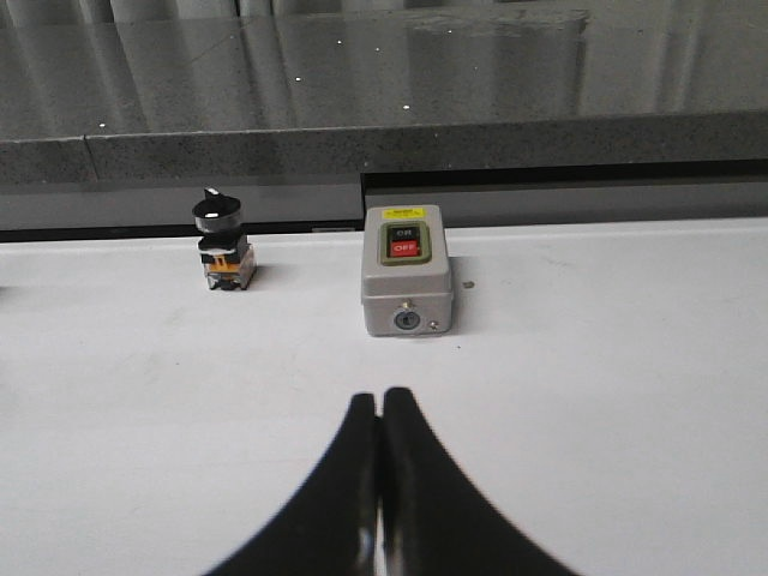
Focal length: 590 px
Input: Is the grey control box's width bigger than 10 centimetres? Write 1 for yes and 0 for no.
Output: 0
